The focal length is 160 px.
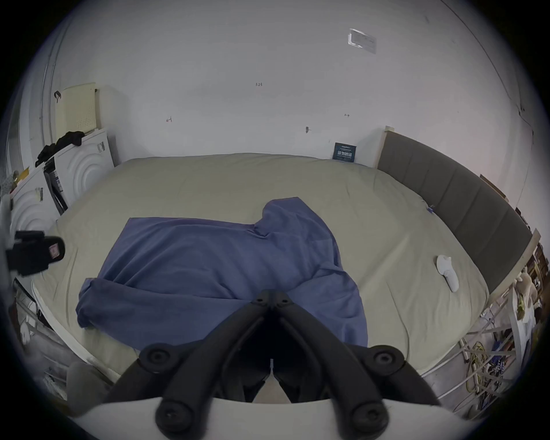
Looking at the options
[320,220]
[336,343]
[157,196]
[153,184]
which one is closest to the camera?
[336,343]

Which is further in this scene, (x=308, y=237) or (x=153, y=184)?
(x=153, y=184)

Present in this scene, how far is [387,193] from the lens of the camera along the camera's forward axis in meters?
0.666

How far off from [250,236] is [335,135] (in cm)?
101.6

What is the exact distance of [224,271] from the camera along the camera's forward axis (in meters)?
0.312

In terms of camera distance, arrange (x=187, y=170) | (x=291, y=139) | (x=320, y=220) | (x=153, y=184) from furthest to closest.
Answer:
(x=291, y=139) → (x=187, y=170) → (x=153, y=184) → (x=320, y=220)

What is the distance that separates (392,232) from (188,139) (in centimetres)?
129.1

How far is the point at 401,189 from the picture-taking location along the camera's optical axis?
708mm

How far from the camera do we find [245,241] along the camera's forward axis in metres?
0.375

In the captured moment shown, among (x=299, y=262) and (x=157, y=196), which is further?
(x=157, y=196)

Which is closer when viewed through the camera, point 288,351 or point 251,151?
point 288,351

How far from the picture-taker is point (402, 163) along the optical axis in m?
0.773

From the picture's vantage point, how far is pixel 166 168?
0.766 meters

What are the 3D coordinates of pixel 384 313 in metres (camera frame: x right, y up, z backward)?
(0.227, -0.195, -0.253)

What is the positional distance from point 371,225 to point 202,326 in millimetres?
527

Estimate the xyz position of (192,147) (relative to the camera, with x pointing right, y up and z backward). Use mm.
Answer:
(-592, 526, -1013)

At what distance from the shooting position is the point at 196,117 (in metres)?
0.893

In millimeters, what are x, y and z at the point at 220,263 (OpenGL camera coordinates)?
(-115, -92, -326)

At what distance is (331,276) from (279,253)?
0.121 metres

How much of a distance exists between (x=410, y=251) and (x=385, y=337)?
0.295 meters

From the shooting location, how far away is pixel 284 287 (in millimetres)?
295

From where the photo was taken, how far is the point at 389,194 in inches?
26.05

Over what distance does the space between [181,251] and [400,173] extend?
1151 mm
